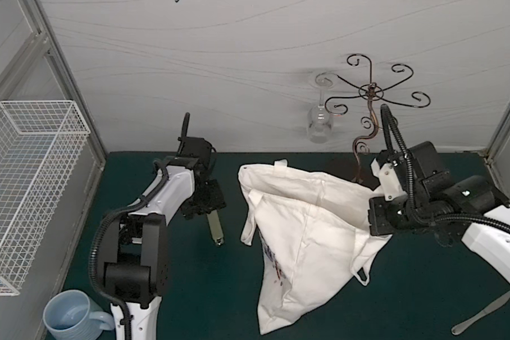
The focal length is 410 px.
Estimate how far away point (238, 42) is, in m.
0.996
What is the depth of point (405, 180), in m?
0.613
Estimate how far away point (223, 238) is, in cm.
104.4
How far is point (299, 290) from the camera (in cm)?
80.6
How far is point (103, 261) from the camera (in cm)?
60.5
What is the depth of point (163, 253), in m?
0.611
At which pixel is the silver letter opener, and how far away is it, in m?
(455, 330), 0.898 m
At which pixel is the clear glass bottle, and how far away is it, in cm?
(320, 128), 102.7 cm
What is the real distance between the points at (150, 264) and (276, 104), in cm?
66.0
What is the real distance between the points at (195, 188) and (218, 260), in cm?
29.9
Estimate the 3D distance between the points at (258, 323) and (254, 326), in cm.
1.0
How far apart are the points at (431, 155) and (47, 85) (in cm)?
91.2
